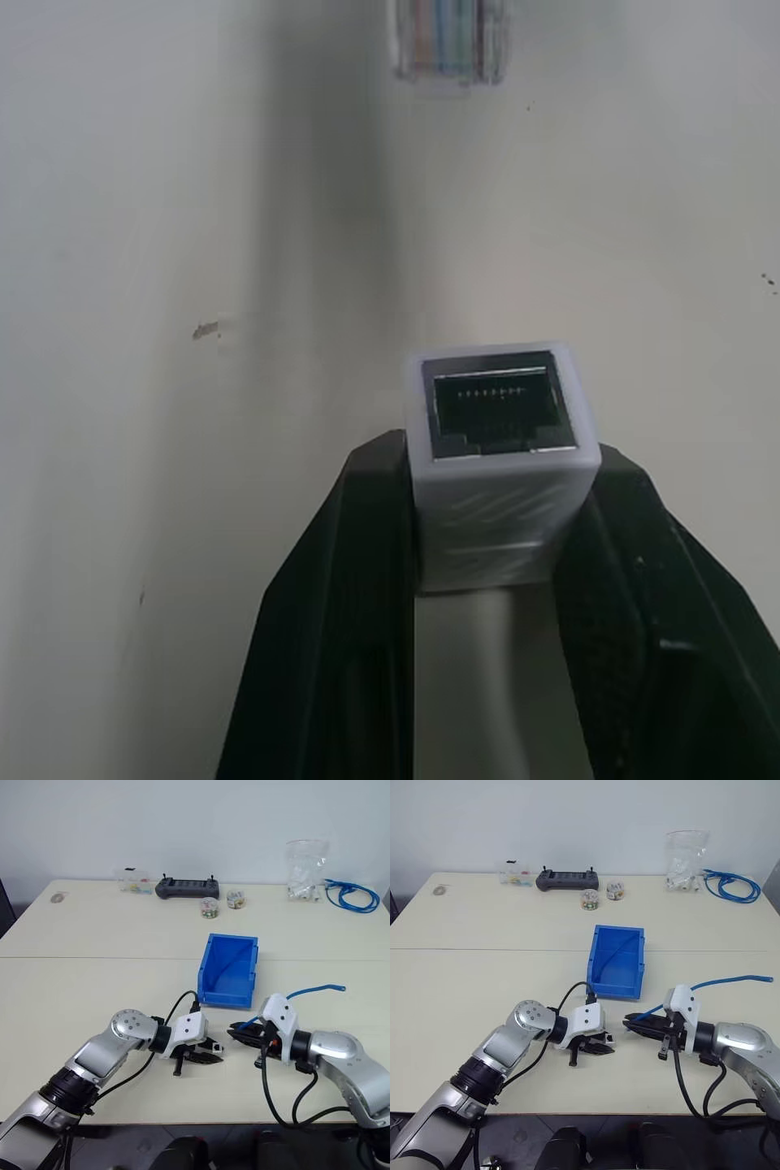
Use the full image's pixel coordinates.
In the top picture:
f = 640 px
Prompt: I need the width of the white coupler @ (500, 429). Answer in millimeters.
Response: I'd say 21 mm.

